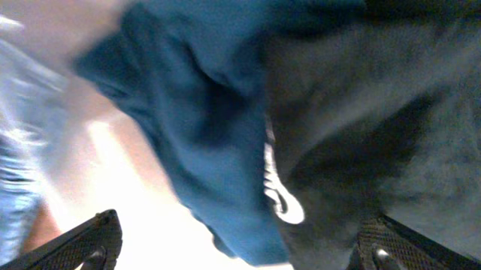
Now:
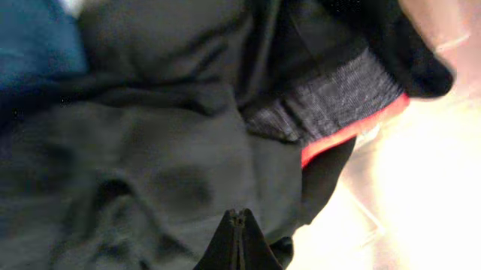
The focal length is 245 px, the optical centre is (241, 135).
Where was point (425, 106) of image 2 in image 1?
out of view
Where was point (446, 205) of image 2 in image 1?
out of view
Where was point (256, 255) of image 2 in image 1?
on the gripper
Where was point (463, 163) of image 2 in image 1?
out of view
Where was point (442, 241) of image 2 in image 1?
out of view
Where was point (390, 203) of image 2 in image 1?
out of view
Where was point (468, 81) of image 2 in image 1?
out of view
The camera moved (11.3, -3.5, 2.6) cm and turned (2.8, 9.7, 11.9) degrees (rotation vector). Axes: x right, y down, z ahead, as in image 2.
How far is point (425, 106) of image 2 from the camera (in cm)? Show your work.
Same point in image 1: out of view, so can't triangulate
Depth: about 24.9 cm
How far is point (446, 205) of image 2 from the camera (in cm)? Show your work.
Same point in image 1: out of view, so can't triangulate
Depth: about 27.9 cm
